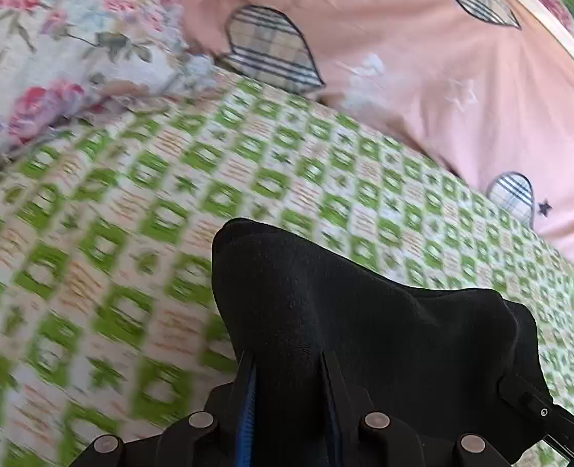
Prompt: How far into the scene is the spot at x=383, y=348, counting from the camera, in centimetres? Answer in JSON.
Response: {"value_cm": 15.0}

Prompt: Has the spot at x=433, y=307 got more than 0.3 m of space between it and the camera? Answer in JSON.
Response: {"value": false}

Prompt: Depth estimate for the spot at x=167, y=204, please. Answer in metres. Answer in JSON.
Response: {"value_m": 0.277}

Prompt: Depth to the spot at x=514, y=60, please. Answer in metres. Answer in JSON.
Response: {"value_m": 0.390}

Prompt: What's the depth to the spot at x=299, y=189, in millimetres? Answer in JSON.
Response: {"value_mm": 360}

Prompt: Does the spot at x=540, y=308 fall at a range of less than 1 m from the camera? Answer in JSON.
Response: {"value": true}

